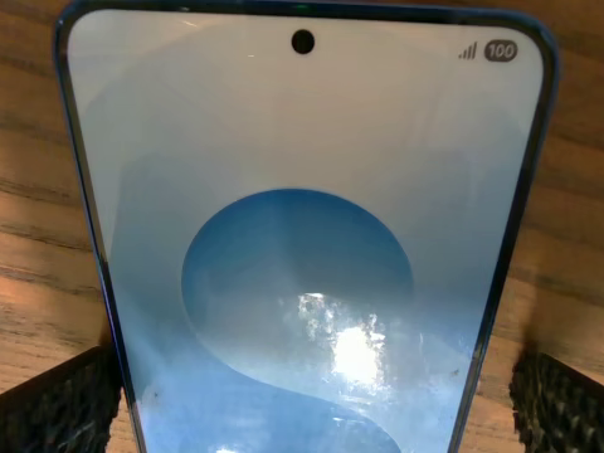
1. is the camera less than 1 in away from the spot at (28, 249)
no
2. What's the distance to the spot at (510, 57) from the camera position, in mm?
64
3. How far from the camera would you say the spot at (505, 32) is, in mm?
63
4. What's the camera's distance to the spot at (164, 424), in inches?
3.9
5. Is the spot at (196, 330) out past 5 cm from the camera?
yes
